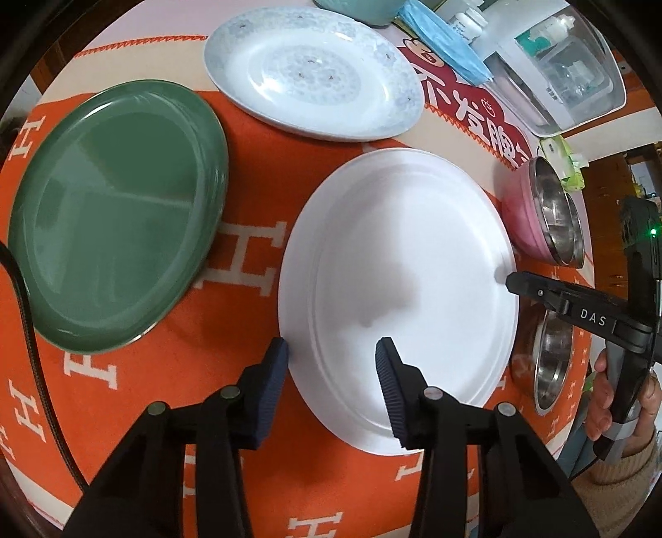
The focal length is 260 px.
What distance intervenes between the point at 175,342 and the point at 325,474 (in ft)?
0.436

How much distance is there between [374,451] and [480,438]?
0.096m

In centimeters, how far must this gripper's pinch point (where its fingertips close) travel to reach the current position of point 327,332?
1.2

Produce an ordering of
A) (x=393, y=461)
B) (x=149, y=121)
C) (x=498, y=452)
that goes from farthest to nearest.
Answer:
(x=393, y=461), (x=149, y=121), (x=498, y=452)

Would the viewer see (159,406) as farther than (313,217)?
No

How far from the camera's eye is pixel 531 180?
0.547 ft

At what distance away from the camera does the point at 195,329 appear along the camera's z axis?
0.402 ft

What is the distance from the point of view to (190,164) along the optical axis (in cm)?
11.8

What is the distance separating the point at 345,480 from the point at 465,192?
24.6 cm

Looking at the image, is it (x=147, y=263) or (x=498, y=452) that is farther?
(x=147, y=263)

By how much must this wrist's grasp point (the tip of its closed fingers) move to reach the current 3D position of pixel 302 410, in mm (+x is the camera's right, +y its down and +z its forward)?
(-16, 44, 10)

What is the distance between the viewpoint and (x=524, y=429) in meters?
0.051

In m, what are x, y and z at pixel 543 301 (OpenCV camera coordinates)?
(0.170, 0.017, 0.149)

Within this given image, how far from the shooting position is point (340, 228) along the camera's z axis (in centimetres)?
14.3

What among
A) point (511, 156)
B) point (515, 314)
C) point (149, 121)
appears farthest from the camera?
point (511, 156)

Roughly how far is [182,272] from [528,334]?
0.295 meters

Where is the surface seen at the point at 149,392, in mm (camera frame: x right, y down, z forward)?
(-103, 64, 109)

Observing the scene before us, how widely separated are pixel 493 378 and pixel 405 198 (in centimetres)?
17.6

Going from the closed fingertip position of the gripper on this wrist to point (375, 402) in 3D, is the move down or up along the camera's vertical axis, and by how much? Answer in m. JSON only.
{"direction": "down", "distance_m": 0.043}

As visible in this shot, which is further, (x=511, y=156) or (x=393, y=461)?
(x=511, y=156)

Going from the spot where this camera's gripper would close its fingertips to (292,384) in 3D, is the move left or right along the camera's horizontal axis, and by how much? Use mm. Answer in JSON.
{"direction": "left", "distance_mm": 22}

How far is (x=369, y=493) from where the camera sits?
152 millimetres

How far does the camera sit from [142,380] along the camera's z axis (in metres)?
0.108

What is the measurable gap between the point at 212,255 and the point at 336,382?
0.326 ft

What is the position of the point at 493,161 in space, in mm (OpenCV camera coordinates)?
(197, -144, 236)

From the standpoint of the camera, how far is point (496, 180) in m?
0.233

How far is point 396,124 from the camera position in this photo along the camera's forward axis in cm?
15.6
